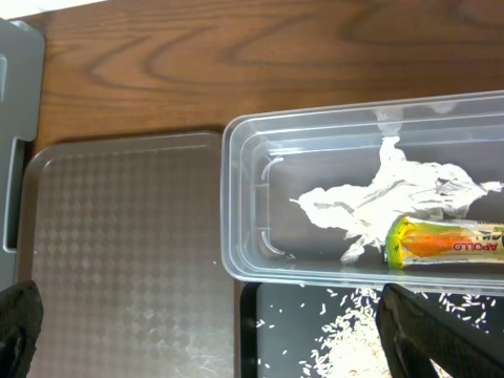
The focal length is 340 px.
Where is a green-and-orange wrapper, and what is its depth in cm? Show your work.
Pixel: (425, 242)
Edge pixels: (464, 221), (464, 263)
Size in pixels = 263 − 221 = 42 px
Actual size ≈ 3.5 cm
Distance from the camera = focal length × actual size ÷ size in pixels = 340 × 3.5 ÷ 42 = 28.3 cm
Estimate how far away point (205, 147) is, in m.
0.39
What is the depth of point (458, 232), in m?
0.28
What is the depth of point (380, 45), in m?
0.35
